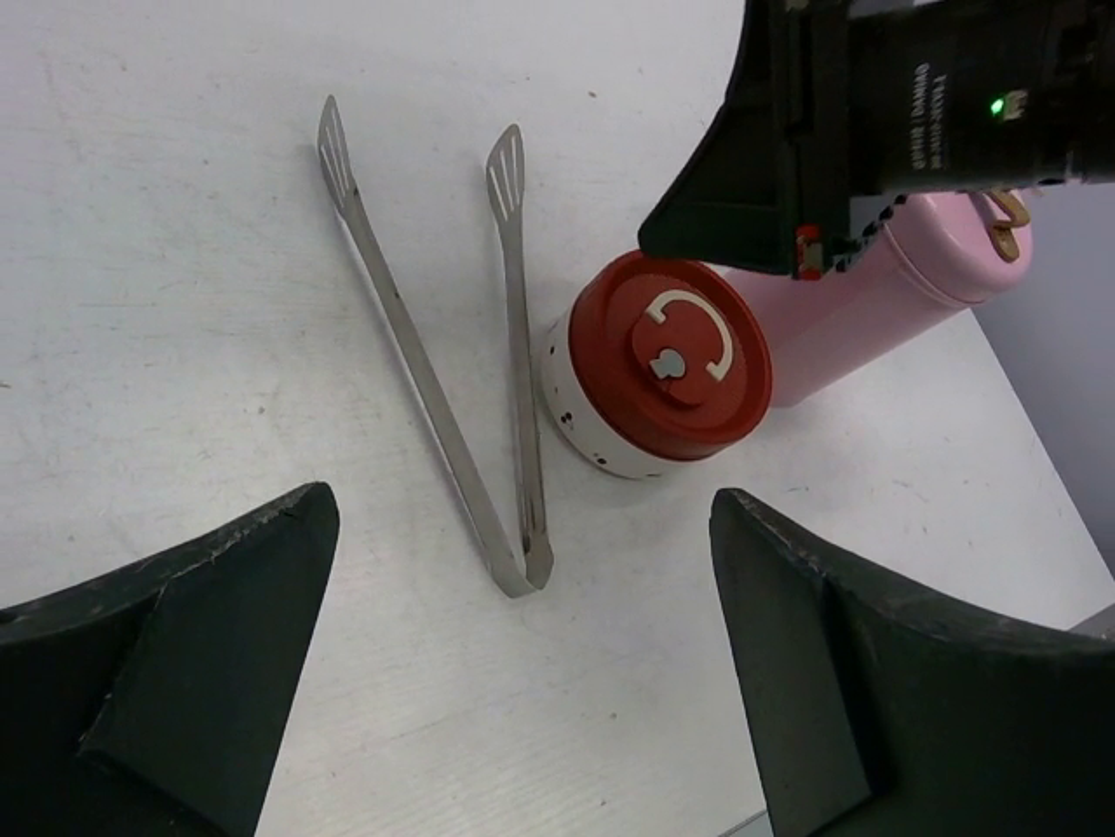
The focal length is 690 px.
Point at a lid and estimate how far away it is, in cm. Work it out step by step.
Position in the image: (668, 347)
Edges: (594, 280), (747, 433)
Apparent size = sqrt((747 - 594)**2 + (433 - 280)**2) = 216 px
True size ~ 11.1 cm
Distance from the camera = focal length * true size / apparent size = 690 * 11.1 / 216 = 35.5 cm
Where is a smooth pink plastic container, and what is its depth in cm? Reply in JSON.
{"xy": [931, 265], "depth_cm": 34.4}
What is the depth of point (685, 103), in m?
0.571
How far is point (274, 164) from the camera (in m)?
0.363
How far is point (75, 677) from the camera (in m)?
0.070
